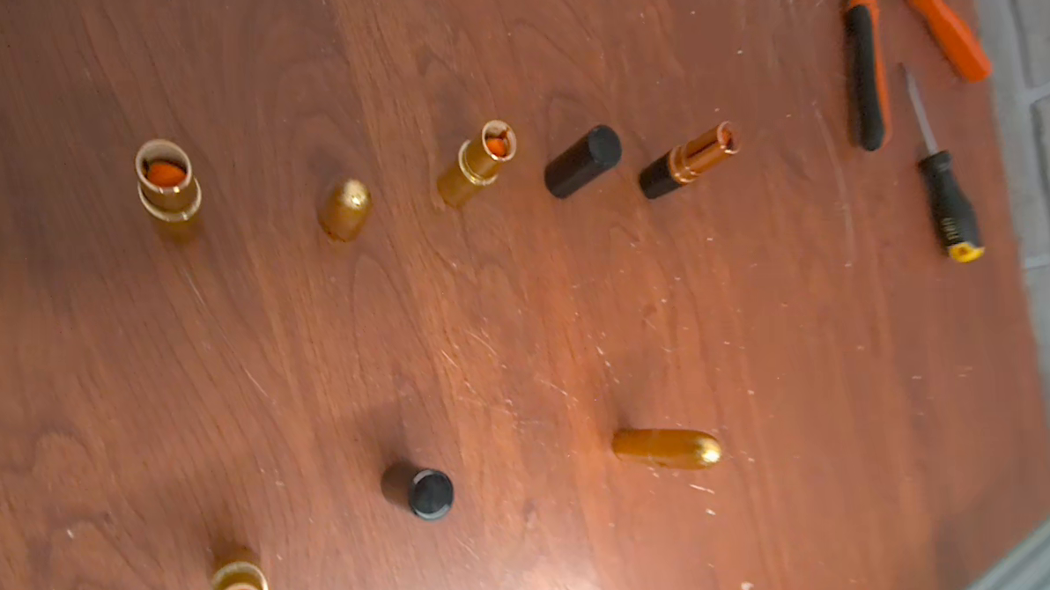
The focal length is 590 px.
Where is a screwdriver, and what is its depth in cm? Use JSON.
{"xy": [950, 209], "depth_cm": 49.2}
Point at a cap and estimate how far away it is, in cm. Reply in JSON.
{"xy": [592, 154], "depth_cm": 29.3}
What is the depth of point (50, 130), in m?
0.23
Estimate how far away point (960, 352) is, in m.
0.52
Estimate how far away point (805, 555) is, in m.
0.41
